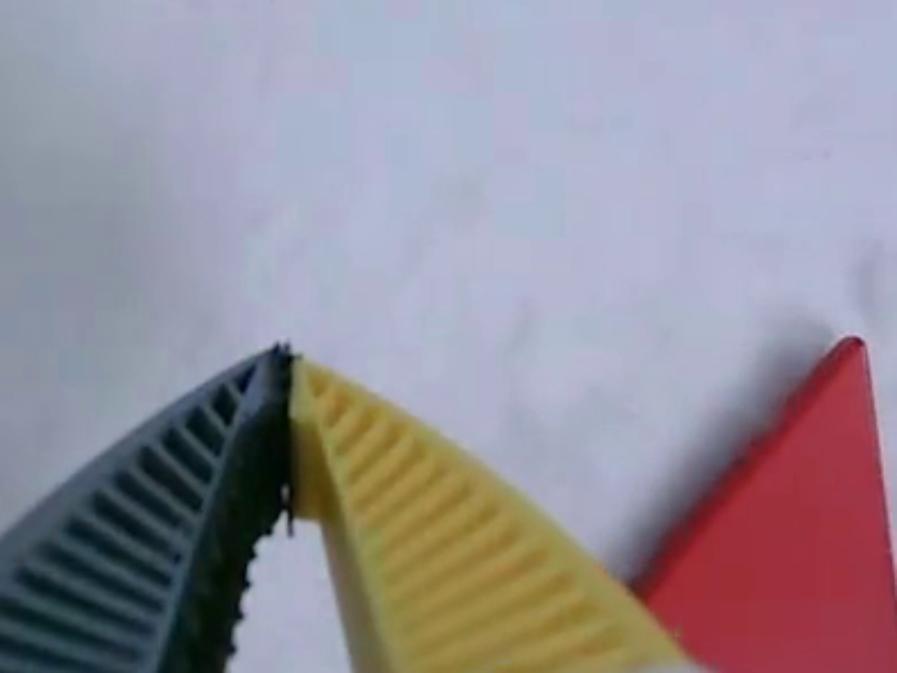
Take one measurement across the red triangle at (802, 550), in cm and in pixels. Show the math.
Actual size ≈ 3.8 cm
Edge pixels: (642, 571), (892, 539)
Apparent size = √((892 - 642)² + (571 - 539)²) = 252 px
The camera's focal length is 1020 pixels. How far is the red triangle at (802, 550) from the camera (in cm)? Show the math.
Depth = focal length × actual size / apparent size = 1020 × 3.8 / 252 = 15.4 cm
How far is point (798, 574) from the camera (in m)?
0.161
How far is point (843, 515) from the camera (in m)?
0.160
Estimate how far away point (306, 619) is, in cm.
16.3
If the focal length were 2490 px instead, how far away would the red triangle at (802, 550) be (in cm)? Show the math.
Depth = focal length × actual size / apparent size = 2490 × 3.8 / 252 = 37.5 cm
